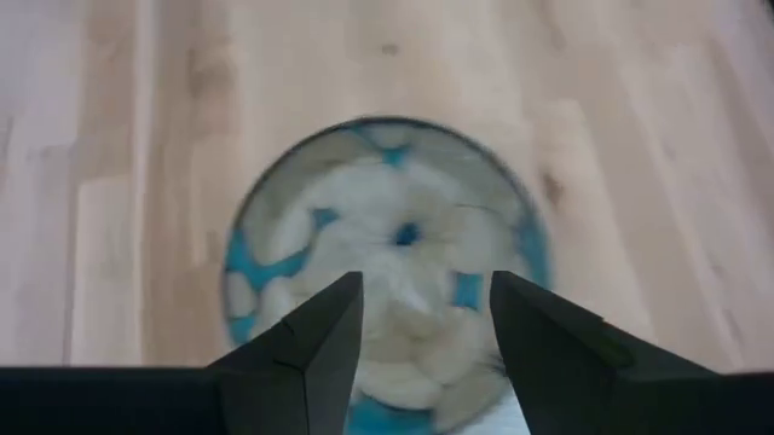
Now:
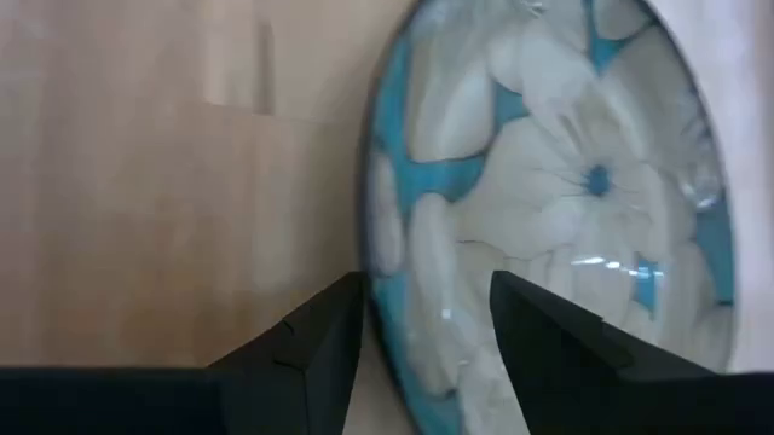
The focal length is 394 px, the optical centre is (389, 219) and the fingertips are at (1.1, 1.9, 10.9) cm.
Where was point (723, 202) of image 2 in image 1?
[530, 214]
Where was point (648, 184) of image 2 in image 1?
[465, 219]
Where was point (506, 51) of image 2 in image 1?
[316, 190]
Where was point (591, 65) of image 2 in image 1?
[390, 167]
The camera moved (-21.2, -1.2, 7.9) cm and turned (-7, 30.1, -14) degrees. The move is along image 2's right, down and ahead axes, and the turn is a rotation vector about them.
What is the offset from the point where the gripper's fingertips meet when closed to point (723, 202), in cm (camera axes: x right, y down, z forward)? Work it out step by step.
In image 1: (530, 214)
Lens distortion: small
Without the rotation = (530, 214) rotated by (7, -30.1, 14) degrees = (322, 174)
Disparity in x = 322 − 723 = -401 px
Pixels from centre = 322 − 389 = -67 px
Depth = (focal length × move right − pixels from centre × move ahead) / disparity = (394 × (-21.2) − (-67) × 7.9) / (-401) = (-8352.8 − (-529.3)) / (-401) = -7823.5 / (-401) = 19.5 cm
Right of the camera ≈ 16.8 cm
Down from the camera ≈ -0.9 cm
From the fingertips = (right, down, depth) − fingertips = (16.8, -0.9, 19.5) − (1.1, 1.9, 10.9) = (15.7, -2.8, 8.6) cm
Would the fingertips close on that exact spot? no
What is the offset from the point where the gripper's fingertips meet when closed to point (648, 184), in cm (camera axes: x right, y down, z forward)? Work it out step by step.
In image 1: (465, 219)
Lens distortion: small
Without the rotation = (465, 219) rotated by (7, -30.1, 14) degrees = (258, 162)
Disparity in x = 258 − 648 = -390 px
Pixels from centre = 258 − 389 = -131 px
Depth = (focal length × move right − pixels from centre × move ahead) / disparity = (394 × (-21.2) − (-131) × 7.9) / (-390) = (-8352.8 − (-1034.9)) / (-390) = -7317.9 / (-390) = 18.8 cm
Right of the camera = (x − centre x) × depth / focal length = (648 − 389) × 18.8 / 394 = 12.4 cm
Down from the camera = (y − centre y) × depth / focal length = (184 − 219) × 18.8 / 394 = -1.7 cm
From the fingertips = (right, down, depth) − fingertips = (12.4, -1.7, 18.8) − (1.1, 1.9, 10.9) = (11.3, -3.6, 7.9) cm
Would the fingertips close on that exact spot? no
